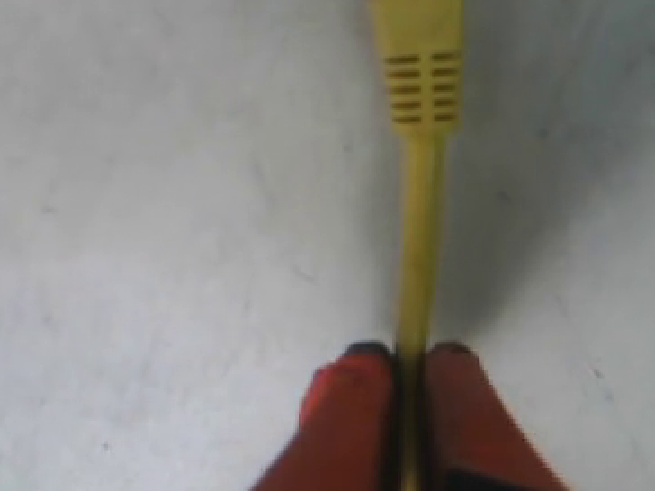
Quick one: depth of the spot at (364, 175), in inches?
5.2 in
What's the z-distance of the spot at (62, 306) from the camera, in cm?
13.9 cm
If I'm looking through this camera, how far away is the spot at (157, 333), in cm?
14.0 cm
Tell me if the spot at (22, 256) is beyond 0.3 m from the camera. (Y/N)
N
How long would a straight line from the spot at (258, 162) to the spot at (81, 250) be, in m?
0.029 m
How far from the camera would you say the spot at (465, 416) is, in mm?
95 mm
